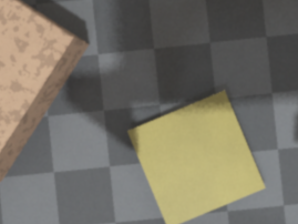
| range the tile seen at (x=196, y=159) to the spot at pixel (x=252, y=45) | 2.9in |
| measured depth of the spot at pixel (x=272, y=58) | 7.0in |
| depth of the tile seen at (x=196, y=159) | 7.1in |
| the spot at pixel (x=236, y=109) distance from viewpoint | 7.2in |
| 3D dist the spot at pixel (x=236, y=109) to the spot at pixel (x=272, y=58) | 1.5in |
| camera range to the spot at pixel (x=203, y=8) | 7.1in |
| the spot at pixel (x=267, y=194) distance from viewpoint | 7.2in |
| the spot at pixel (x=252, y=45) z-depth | 7.0in |
